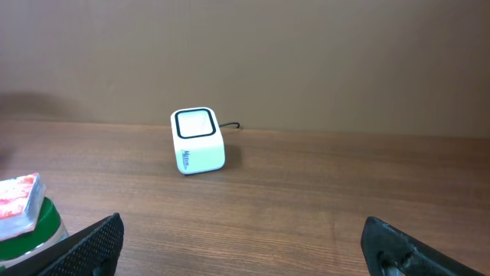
**Question:** Tell me if the white barcode scanner would slide into a 1 inch opening without touching the sides.
**Answer:** No

